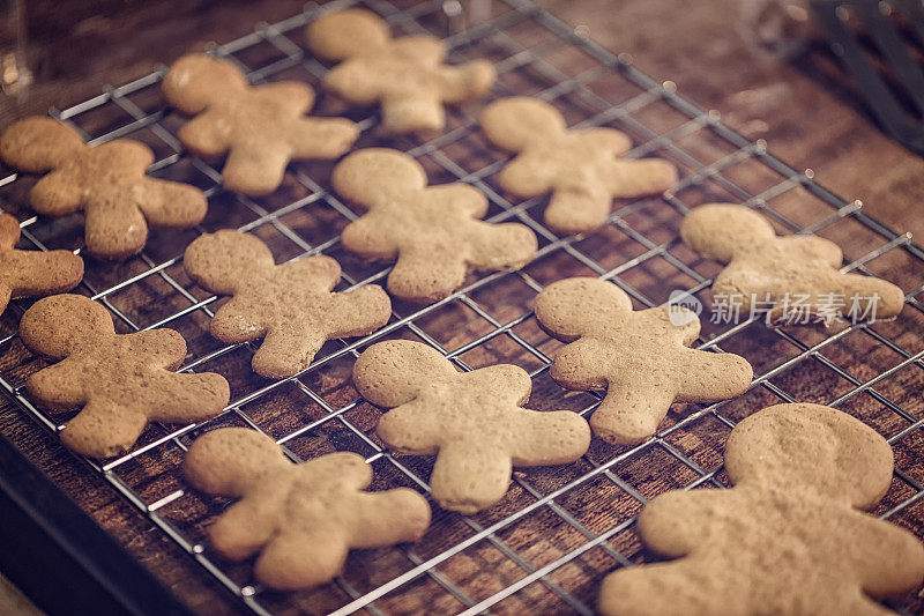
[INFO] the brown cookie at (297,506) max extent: 76 millimetres.
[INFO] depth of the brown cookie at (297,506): 481 millimetres.
